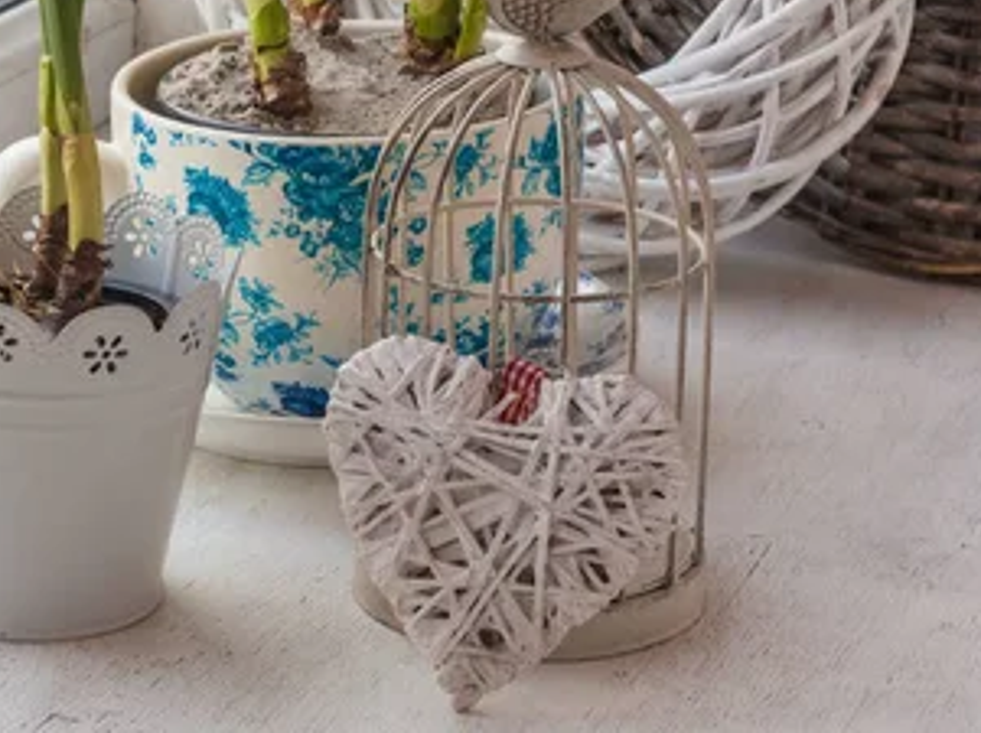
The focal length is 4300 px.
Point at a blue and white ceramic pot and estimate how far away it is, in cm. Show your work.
Position in the image: (281, 229)
Edge pixels: (128, 63), (461, 337)
Size in pixels = √((461 − 128)² + (337 − 63)²) = 431 px
True size ≈ 13.7 cm
Distance = focal length × true size / size in pixels = 4300 × 13.7 / 431 = 136.7 cm
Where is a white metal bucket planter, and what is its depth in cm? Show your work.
Position in the image: (40, 421)
Edge pixels: (11, 636), (34, 193)
Size in pixels = √((34 − 11)² + (636 − 193)²) = 444 px
True size ≈ 12.8 cm
Distance = focal length × true size / size in pixels = 4300 × 12.8 / 444 = 124.0 cm
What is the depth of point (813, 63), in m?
1.471
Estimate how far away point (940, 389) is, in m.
1.455
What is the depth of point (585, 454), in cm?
119.7
